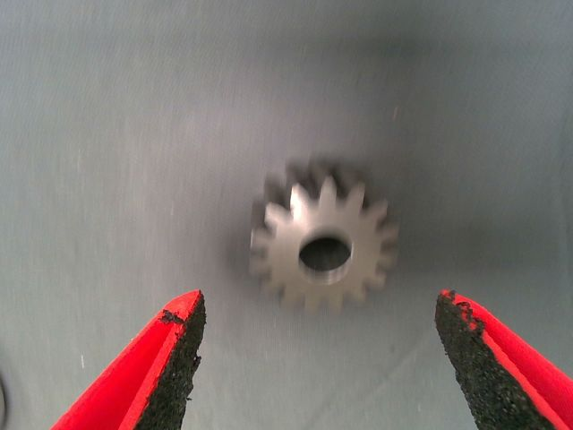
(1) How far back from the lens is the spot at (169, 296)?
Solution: 12.8 centimetres, roughly.
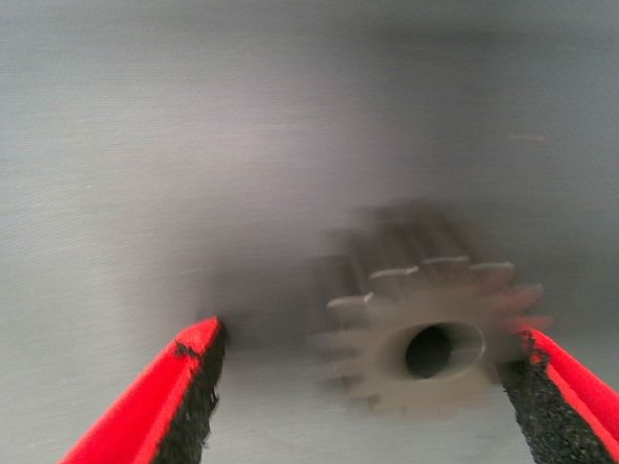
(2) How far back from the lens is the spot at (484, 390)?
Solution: 8.3 centimetres, roughly.
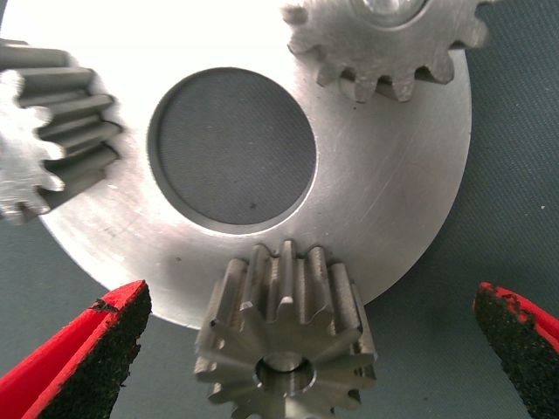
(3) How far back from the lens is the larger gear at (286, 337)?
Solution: 8.5 centimetres, roughly.
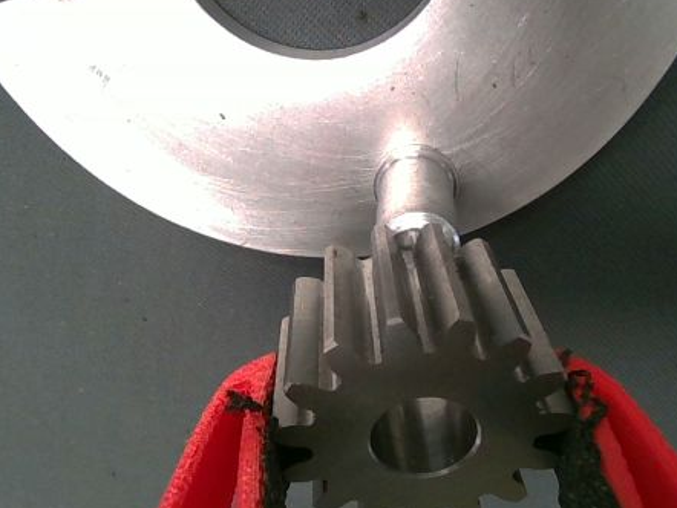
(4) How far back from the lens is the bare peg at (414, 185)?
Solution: 10.7 centimetres, roughly.
